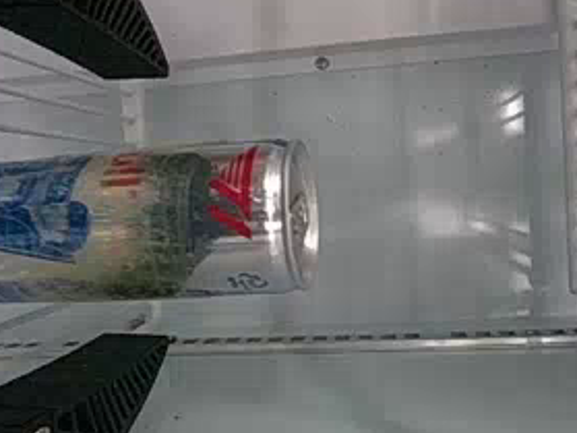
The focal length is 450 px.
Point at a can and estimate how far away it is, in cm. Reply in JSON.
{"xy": [178, 220], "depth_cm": 13.6}
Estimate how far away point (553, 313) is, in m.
0.283
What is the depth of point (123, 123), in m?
0.303
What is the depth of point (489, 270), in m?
0.291
